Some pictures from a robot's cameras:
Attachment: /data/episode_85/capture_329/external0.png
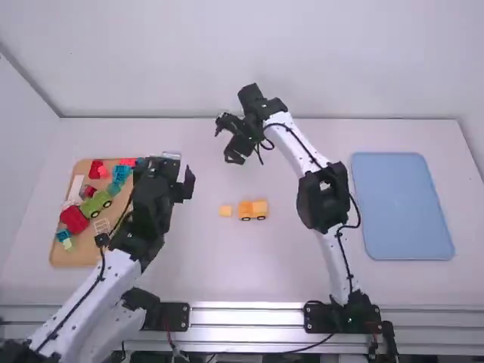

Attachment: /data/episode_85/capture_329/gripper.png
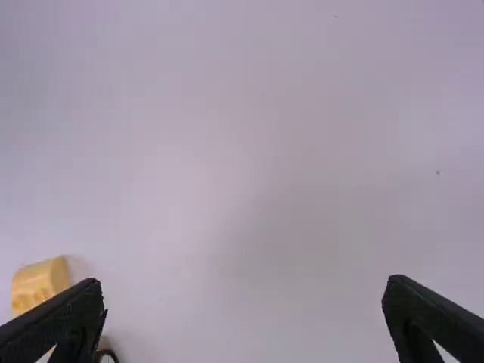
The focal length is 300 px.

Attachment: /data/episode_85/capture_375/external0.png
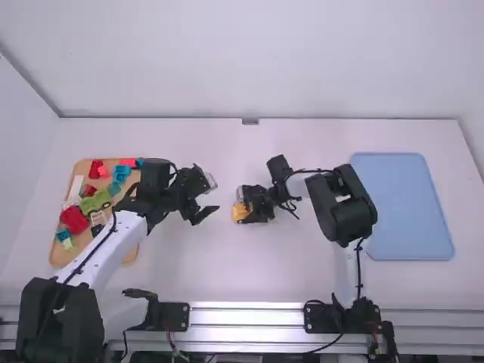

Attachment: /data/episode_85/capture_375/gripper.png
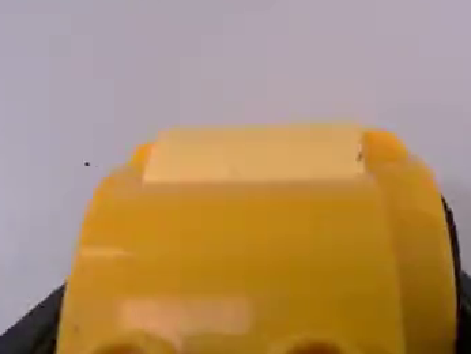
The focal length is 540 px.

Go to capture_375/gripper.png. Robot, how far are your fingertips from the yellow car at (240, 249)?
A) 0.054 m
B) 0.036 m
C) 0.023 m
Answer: B)
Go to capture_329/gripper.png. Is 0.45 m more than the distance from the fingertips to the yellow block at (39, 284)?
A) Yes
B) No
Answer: A)
